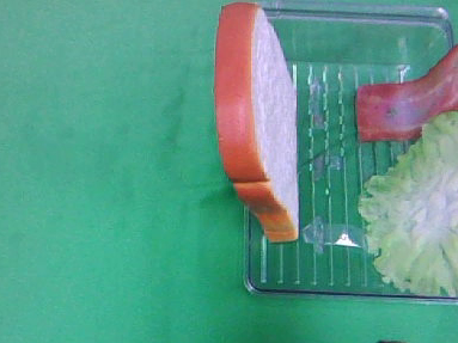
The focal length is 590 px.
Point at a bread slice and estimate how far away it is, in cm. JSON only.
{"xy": [254, 84], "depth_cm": 28.7}
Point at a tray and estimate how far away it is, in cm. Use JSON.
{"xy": [339, 46], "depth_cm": 41.7}
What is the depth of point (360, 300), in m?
0.387
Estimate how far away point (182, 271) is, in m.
0.387
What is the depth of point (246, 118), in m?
0.280
